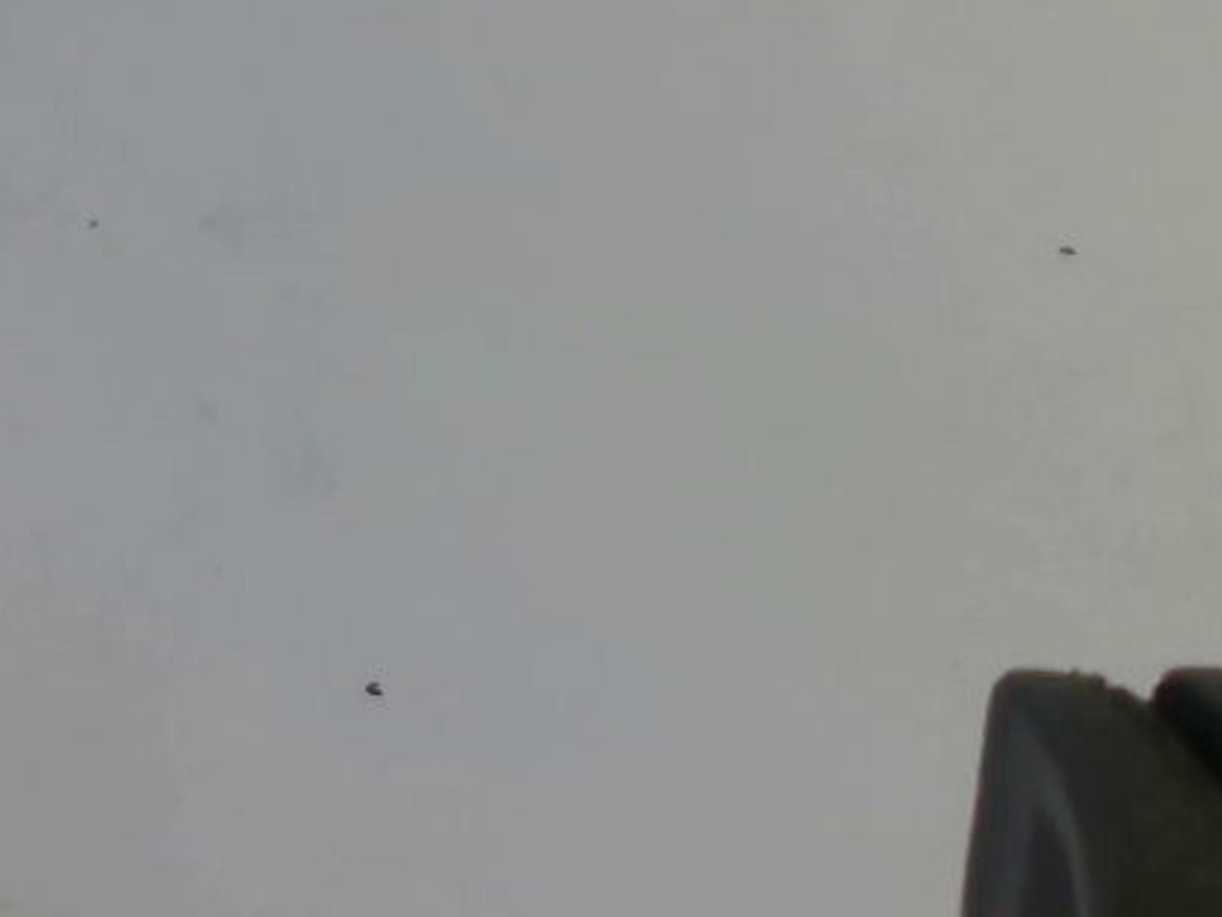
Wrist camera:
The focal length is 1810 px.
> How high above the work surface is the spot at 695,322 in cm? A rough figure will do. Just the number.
0
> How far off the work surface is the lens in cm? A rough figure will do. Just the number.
22
